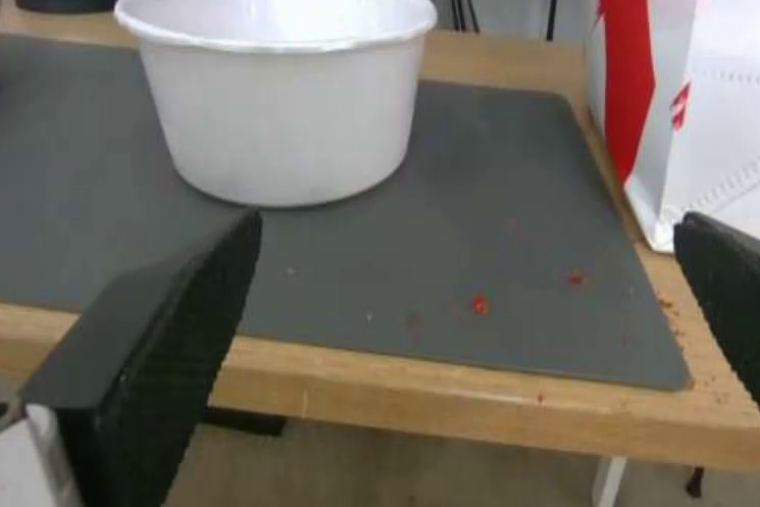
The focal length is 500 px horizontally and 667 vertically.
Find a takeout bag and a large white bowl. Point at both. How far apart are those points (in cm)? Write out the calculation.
Takeout bag: pixel (751, 43), depth ≈ 29.1 cm
Large white bowl: pixel (276, 78), depth ≈ 29.4 cm
Difference in the image plane ≈ 28.1 cm
Depth difference = 29.4 − 29.1 = 0.3 cm
Straight-line distance = √(difference in the image plane² + depth difference²) = √(28.1² + 0.3²) = 28.1 cm
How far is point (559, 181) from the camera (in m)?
0.412
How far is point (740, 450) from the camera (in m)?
0.225
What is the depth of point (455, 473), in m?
1.121
